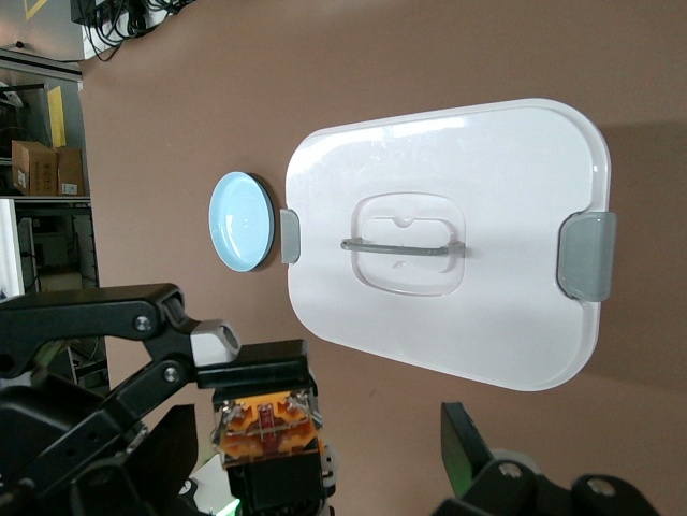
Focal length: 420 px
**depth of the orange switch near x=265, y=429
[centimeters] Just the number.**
14.2

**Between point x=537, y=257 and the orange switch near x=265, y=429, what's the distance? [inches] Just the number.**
10.3

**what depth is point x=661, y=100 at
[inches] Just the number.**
15.1

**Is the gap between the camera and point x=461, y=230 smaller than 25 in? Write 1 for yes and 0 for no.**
1

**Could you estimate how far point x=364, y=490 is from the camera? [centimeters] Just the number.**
67.9

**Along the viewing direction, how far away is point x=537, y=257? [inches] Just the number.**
12.7

